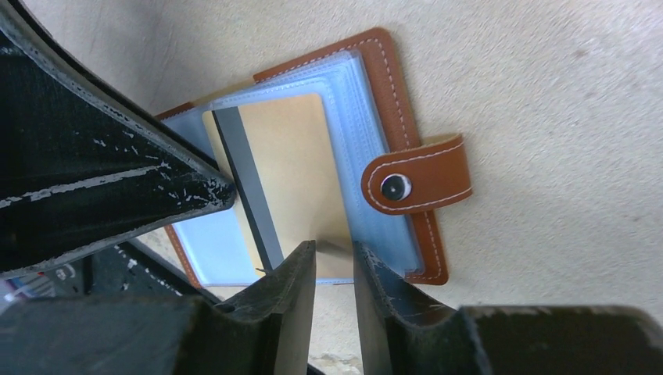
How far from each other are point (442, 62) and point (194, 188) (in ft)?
0.346

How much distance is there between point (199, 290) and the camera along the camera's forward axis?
22.8 cm

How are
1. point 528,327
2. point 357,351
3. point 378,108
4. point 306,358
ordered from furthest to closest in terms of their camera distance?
1. point 357,351
2. point 378,108
3. point 306,358
4. point 528,327

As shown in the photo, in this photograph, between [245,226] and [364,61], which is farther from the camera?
[245,226]

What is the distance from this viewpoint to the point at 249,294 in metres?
0.084

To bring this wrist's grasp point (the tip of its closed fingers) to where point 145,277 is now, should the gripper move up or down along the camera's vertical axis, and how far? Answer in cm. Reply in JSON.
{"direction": "down", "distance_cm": 3.5}

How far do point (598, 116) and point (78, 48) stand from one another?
240 mm

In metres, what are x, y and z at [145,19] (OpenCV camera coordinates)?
(-0.090, -0.081, 0.156)

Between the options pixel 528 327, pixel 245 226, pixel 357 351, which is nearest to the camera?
pixel 528 327

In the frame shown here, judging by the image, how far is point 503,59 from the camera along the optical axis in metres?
0.106

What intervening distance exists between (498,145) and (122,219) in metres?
0.138

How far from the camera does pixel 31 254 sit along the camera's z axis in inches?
4.17

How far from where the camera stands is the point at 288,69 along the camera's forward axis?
0.133 meters

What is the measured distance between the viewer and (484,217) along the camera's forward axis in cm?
12.8

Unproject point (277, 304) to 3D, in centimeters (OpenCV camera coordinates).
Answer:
(-1.4, 2.5, 7.7)

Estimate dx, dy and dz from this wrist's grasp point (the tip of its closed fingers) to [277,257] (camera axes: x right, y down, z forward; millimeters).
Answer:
(-28, 6, 21)

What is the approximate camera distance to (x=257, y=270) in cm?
18.1

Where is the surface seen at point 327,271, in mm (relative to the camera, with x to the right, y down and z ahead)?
(-5, 38, 162)

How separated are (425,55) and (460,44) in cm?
1.2

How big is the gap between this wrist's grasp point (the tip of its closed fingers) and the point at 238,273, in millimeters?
72

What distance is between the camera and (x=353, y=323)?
0.591 feet

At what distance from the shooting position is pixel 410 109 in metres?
0.122

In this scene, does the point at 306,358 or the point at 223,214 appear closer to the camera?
the point at 306,358

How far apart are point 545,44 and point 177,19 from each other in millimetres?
145

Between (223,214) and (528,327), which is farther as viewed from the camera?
(223,214)

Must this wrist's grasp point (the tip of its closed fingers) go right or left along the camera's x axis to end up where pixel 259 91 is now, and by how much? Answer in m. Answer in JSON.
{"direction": "left", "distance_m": 0.029}

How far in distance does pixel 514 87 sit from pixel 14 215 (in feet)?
0.532
